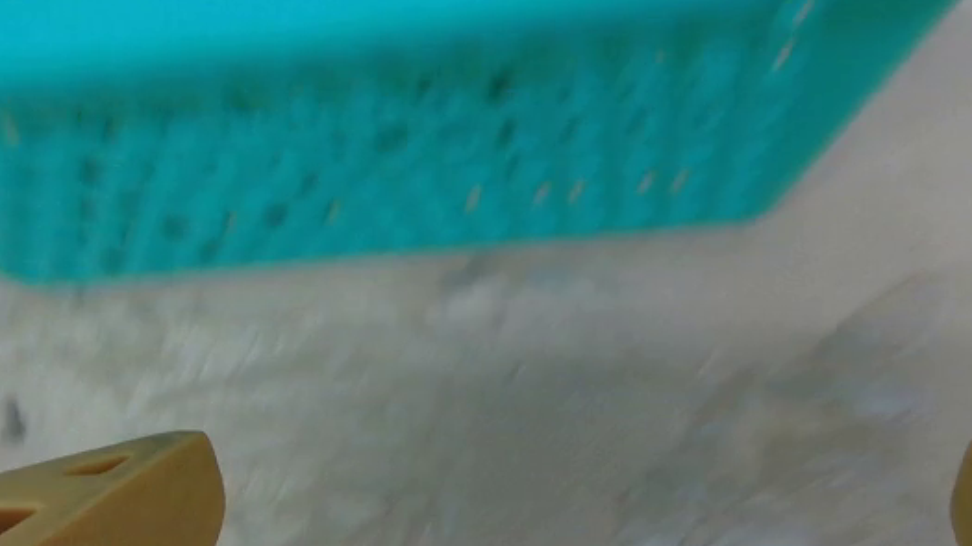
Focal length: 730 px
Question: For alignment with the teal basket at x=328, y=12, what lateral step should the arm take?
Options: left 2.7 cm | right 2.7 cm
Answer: left 2.7 cm

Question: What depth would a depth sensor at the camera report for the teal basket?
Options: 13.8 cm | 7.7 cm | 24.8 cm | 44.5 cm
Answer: 7.7 cm

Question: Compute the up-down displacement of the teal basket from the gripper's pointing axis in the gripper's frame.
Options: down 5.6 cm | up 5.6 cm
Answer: up 5.6 cm

